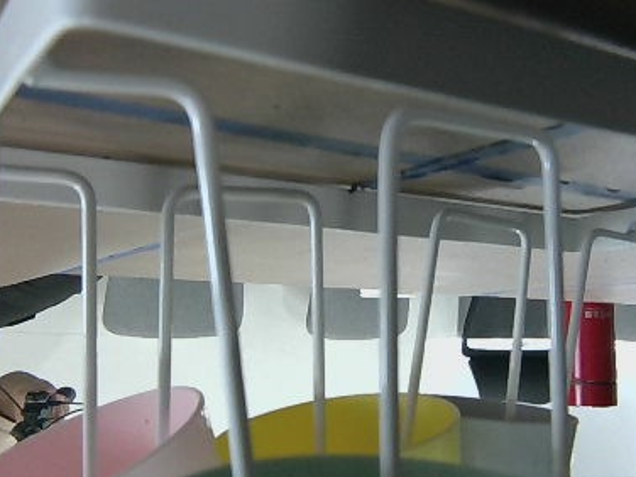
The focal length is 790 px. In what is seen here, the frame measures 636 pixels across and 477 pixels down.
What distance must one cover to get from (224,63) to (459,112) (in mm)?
45

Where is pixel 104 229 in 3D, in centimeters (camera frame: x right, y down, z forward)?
(-9.5, -0.4, 35.1)

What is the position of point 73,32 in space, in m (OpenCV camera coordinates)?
(-0.039, -0.033, 0.127)

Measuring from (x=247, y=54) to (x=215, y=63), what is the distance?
47mm

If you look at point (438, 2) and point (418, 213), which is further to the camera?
point (418, 213)

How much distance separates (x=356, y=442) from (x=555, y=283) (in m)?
0.122

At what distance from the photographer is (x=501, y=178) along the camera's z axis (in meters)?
0.242

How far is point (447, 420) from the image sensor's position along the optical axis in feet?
0.799

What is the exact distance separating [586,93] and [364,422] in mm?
165

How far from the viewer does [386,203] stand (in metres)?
0.140

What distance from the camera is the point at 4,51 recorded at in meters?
0.118

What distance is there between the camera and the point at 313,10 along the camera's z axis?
4.13 inches

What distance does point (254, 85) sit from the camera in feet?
0.519

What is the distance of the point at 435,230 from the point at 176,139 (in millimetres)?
91

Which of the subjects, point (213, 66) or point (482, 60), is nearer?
point (482, 60)

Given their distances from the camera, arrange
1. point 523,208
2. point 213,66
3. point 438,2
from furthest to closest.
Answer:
point 523,208, point 213,66, point 438,2

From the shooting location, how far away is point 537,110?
0.125 metres

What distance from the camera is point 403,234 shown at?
0.873 feet

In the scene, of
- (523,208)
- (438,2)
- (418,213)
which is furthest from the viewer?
(523,208)

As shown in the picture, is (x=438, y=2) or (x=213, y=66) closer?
(x=438, y=2)

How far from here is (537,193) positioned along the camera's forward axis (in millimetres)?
264

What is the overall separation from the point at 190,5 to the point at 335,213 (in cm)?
16.1

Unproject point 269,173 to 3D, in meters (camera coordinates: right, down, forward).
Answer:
(-0.014, -0.020, 0.237)
